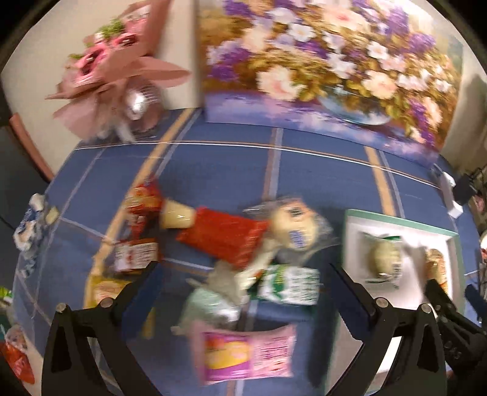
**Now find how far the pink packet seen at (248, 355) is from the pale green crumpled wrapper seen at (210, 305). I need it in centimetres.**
Around 6.5 centimetres.

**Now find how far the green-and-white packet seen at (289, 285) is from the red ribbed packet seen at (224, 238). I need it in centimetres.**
Around 8.7 centimetres.

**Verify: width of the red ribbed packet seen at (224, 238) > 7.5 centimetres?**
no

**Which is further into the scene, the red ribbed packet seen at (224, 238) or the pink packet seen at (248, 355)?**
I think the red ribbed packet.

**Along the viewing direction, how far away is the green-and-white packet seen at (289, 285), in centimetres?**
It's 17.8 centimetres away.

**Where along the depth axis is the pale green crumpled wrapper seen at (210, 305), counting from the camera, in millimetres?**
That's 169 millimetres.

